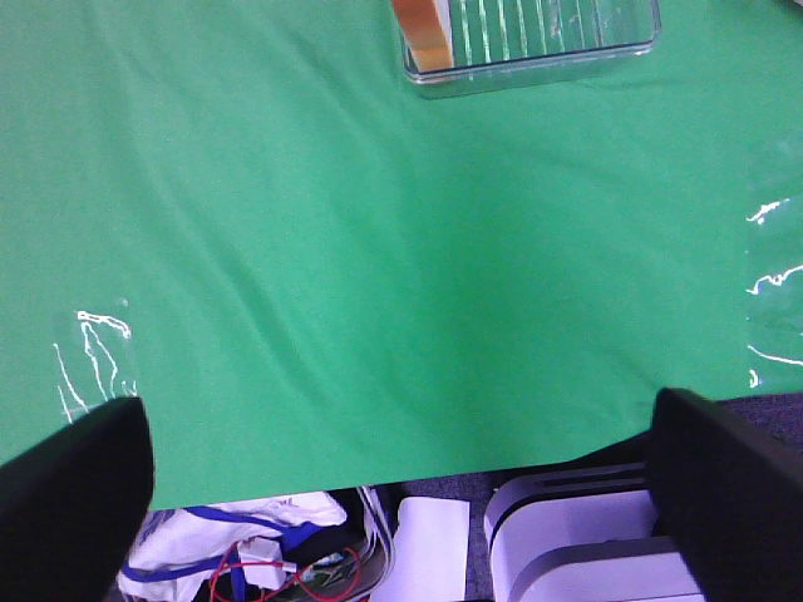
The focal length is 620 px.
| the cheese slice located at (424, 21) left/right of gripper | Right |
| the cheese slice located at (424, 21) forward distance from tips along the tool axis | 8.8 inches |
